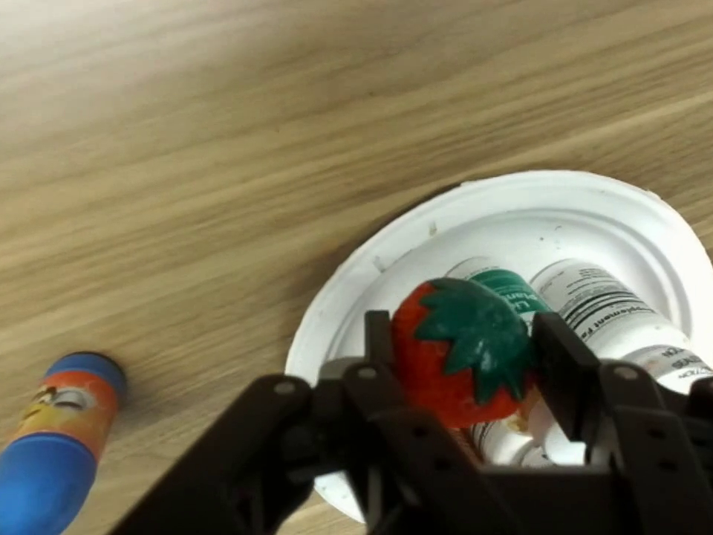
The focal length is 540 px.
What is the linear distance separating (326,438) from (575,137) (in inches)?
7.05

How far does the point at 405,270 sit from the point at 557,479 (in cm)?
15.4

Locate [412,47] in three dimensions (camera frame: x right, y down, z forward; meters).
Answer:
(0.021, -0.083, 0.207)

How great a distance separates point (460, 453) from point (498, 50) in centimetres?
17.2

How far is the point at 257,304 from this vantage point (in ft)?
0.803

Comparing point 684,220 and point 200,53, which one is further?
point 684,220

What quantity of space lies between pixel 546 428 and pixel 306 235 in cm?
12.1

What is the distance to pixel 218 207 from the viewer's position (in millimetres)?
223

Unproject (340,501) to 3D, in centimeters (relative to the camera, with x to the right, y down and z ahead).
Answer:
(-0.8, 12.1, 28.1)

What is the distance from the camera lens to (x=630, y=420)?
9.9 cm

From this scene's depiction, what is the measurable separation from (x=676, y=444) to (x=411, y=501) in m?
0.047

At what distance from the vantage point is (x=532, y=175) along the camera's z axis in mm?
219

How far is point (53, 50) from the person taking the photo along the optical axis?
0.626 feet

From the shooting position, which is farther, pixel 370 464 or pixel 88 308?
pixel 88 308

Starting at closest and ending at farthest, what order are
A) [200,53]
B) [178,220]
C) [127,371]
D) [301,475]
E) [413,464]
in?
1. [413,464]
2. [301,475]
3. [200,53]
4. [178,220]
5. [127,371]

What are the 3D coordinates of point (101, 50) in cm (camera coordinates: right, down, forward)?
(-8.9, -7.6, 19.3)

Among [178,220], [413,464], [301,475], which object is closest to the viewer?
[413,464]

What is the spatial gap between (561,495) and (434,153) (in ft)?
0.530

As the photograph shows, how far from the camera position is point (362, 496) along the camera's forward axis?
0.371 feet

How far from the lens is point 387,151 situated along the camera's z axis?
0.223 meters

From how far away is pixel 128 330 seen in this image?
0.241 m

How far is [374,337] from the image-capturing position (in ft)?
0.476

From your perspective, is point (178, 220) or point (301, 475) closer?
point (301, 475)
